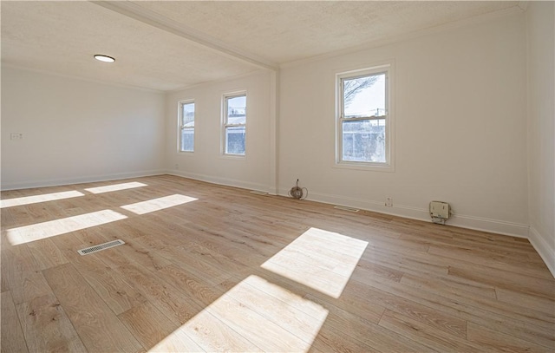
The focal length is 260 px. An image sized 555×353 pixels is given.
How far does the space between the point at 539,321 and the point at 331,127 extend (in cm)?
337

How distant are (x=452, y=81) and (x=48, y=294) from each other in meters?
4.52

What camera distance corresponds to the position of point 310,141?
466 cm

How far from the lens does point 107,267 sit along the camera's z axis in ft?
7.00

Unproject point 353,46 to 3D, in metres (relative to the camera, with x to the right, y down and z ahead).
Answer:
(1.17, -2.01, 3.97)

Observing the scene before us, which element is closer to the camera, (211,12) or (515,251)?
(515,251)

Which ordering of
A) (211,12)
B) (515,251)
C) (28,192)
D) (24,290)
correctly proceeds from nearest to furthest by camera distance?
(24,290) < (515,251) < (211,12) < (28,192)

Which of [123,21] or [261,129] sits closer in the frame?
[123,21]

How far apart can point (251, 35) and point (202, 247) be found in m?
2.99

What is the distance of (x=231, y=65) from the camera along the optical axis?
16.7ft

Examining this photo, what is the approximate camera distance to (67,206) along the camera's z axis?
4.08 metres

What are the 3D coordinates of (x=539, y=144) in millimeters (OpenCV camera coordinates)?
(2593, -317, 2539)

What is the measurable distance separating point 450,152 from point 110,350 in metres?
3.85

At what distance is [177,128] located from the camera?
7.66m

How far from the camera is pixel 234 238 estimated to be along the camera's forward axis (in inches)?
111

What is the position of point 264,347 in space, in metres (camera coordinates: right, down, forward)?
(-0.06, 0.87, 1.31)

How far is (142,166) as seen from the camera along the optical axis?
7.59 meters

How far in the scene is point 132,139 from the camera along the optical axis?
7.29m

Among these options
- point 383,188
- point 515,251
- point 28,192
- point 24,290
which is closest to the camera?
point 24,290

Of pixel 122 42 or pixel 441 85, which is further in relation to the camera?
pixel 122 42

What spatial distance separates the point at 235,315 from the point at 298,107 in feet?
12.9

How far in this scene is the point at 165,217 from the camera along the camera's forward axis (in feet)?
11.7

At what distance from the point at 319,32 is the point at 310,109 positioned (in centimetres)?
134
